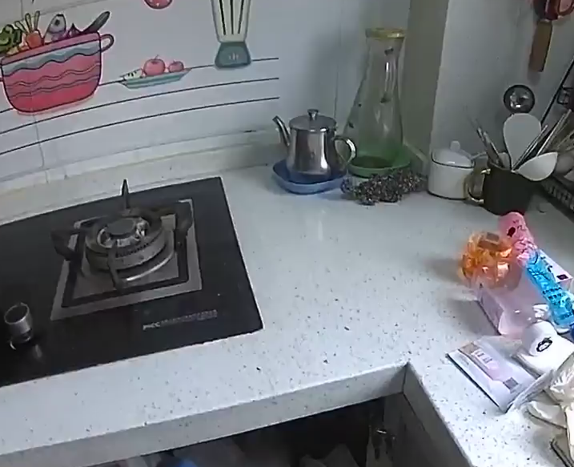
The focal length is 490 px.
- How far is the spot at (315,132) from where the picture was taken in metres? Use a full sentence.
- In this image, the depth of the spot at (315,132) is roughly 0.800 metres.
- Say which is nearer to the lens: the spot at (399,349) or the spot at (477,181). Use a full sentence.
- Comparing how far the spot at (399,349) and the spot at (477,181) are from the camera, the nearer is the spot at (399,349).
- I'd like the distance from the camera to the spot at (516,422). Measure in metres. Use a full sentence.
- The range from the camera to the spot at (516,422) is 0.410 metres.
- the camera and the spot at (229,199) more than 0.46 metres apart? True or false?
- true
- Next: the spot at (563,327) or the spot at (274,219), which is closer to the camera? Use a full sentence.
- In the comparison between the spot at (563,327) and the spot at (274,219), the closer to the camera is the spot at (563,327).
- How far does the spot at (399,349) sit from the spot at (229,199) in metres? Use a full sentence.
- A straight line from the spot at (229,199) to the spot at (399,349) would be 0.421 metres long.
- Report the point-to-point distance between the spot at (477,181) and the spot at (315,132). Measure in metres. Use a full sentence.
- As the crow flies, the spot at (477,181) to the spot at (315,132) is 0.281 metres.
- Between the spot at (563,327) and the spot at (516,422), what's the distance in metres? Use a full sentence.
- The Euclidean distance from the spot at (563,327) to the spot at (516,422) measures 0.156 metres.
